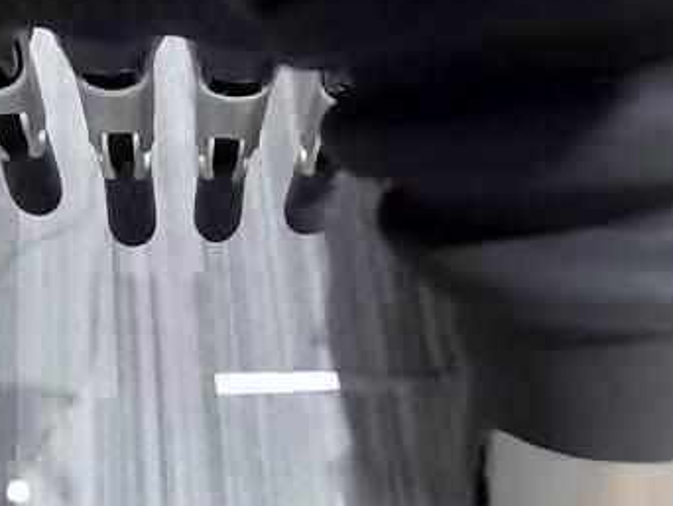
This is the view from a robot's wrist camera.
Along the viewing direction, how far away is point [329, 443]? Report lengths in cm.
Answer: Depth: 58.0 cm.
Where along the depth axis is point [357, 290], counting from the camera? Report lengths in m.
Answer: About 0.664 m from the camera.
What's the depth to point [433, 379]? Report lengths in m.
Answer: The camera is 0.644 m from point [433, 379].
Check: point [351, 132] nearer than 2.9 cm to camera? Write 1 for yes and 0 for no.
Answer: 0
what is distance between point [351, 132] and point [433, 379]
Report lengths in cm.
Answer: Just about 60.2 cm.
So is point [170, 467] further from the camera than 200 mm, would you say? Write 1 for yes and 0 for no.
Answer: 1
